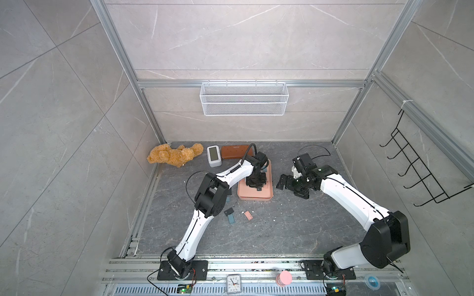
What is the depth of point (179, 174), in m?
1.073
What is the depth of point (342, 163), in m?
1.191
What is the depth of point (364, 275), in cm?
75.4
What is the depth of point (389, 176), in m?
0.843
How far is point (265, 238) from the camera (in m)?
0.843
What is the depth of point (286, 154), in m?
1.166
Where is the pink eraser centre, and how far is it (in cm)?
(249, 216), 89.7 cm
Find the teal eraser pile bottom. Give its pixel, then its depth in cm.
(231, 220), 88.7 cm
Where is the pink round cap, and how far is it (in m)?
(284, 278), 0.654 m
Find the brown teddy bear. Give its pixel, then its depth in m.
(178, 157), 1.008 m
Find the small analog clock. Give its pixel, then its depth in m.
(234, 282), 0.712 m
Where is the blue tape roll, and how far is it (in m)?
(372, 282), 0.731 m
